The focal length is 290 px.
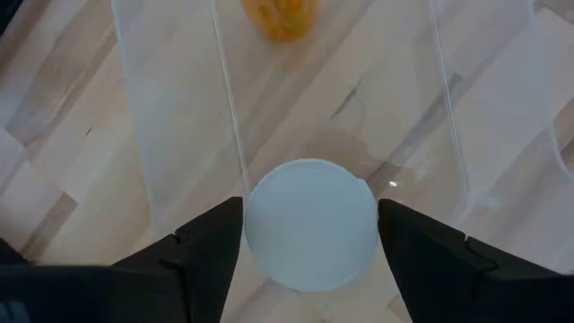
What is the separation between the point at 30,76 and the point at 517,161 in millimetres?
288

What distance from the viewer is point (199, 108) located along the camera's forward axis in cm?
16.8

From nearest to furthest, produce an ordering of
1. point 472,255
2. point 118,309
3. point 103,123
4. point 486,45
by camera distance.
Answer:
point 118,309 < point 472,255 < point 486,45 < point 103,123

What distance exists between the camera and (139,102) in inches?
6.75

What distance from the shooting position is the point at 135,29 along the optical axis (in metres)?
0.17

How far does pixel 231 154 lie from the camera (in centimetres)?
16.7

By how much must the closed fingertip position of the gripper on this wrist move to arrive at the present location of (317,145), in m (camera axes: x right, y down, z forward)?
(0.005, -0.030, 0.052)

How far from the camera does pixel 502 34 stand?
0.489 feet

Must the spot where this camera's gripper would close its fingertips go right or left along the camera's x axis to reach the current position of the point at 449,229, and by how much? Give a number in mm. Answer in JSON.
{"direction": "right", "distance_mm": 34}

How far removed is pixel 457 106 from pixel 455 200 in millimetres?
50

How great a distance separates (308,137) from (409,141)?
5.5 cm

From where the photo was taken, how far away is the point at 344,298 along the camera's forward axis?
0.537 feet

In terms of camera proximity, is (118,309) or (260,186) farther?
(260,186)

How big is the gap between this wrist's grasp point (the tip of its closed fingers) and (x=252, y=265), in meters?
0.08

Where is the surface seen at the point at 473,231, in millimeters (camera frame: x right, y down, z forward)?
(99, 36, 155)

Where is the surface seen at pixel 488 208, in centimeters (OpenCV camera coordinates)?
(10.6, 2.3, 15.4)

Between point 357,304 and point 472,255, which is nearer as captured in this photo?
point 472,255

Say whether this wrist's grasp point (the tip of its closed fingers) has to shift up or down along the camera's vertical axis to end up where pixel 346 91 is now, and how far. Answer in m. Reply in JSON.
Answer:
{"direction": "up", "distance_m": 0.059}

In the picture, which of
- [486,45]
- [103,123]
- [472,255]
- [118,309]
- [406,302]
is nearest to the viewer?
[118,309]

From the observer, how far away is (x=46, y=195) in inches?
7.10

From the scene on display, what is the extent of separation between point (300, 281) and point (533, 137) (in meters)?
0.14

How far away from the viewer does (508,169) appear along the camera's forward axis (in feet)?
0.50

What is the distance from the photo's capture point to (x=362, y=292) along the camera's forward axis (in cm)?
16.2

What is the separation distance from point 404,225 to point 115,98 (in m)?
0.17

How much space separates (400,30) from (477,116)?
61mm

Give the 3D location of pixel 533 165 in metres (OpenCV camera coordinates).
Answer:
(0.128, 0.000, 0.150)

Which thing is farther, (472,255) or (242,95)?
(242,95)
